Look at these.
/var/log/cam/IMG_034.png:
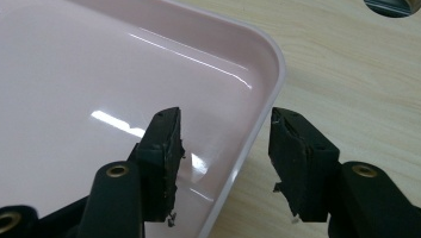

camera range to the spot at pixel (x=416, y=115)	19.9 centimeters
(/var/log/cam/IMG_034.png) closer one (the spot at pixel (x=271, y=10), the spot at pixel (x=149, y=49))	the spot at pixel (x=149, y=49)
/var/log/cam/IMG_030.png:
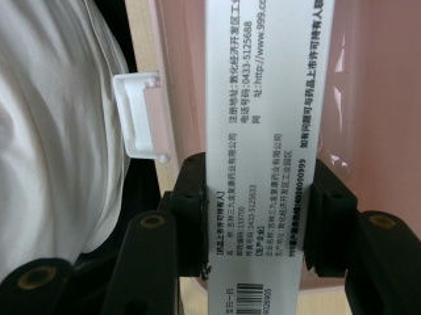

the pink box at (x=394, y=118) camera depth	19.8 centimeters
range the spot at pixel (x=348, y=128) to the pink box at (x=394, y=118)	6.3 centimeters
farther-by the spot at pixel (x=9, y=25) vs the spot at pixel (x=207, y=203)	13.4 centimeters
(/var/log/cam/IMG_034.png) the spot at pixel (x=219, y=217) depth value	18.8 centimeters
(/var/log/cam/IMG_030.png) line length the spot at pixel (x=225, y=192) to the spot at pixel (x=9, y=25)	23.0 centimeters
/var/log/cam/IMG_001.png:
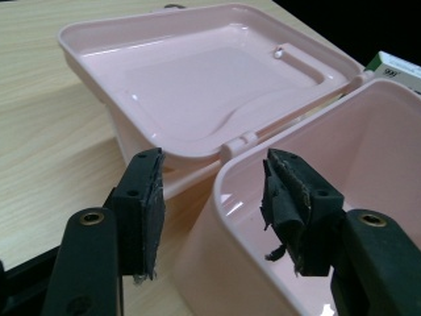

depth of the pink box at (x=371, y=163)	28.2 centimeters
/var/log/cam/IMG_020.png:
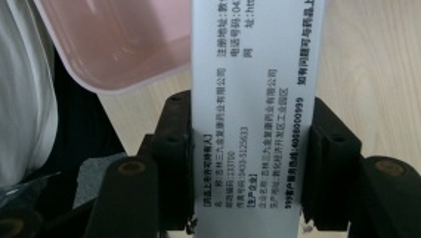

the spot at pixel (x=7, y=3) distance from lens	30.3 centimeters
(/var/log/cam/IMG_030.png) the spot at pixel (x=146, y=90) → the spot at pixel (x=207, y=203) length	7.0 centimeters
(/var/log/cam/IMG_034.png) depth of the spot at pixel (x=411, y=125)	19.7 centimeters
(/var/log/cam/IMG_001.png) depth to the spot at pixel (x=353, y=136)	27.1 centimeters
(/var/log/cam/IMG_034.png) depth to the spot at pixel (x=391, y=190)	6.2 centimeters
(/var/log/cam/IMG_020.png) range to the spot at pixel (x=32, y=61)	32.8 centimeters
